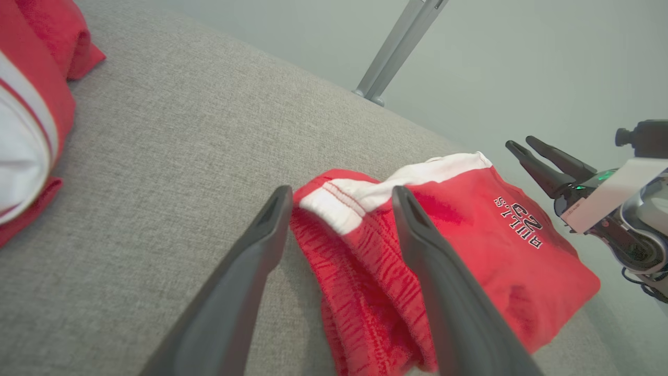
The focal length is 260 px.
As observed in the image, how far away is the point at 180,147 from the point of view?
5.71 inches

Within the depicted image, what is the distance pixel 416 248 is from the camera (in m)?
0.081

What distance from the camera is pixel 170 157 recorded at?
0.138 m

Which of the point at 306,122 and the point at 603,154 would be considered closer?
the point at 306,122

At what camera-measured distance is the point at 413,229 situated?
82 mm

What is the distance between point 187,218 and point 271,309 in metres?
0.059

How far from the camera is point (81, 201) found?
10.6 centimetres

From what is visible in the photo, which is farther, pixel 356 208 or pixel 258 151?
pixel 258 151

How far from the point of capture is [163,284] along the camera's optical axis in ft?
0.337

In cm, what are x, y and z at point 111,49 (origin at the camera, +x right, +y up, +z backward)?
(-15.3, 9.0, -16.9)

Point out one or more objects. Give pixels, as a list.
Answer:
- garment [469,245]

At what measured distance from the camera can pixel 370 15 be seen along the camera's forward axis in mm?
517

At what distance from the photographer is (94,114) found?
133mm

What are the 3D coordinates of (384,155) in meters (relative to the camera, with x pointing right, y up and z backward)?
(0.048, 0.023, -0.239)

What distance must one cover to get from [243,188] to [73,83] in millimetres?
115

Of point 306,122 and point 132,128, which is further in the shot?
point 306,122

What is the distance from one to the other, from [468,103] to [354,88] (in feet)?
1.040
